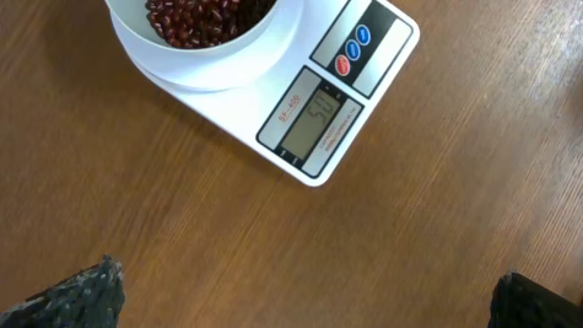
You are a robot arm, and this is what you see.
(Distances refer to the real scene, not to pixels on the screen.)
1. How far is it from the point at (85,125) over to the point at (50,154)?
0.035 meters.
2. What's the length of the vector from the point at (241,165) to the point at (152,145)?
0.073 meters.
3. Range to the point at (284,5)?
0.288 meters.
4. Please tell me the depth of the point at (241,165) as seen from the camera.
0.318 meters.
5. I need the actual distance from the point at (196,112) to the point at (577,277), not the on-screen one.
0.326 meters.
6. What's the distance from my viewpoint to the point at (196,112)?
0.326 meters.
7. What's the depth to the point at (85,125)?
0.329 meters.
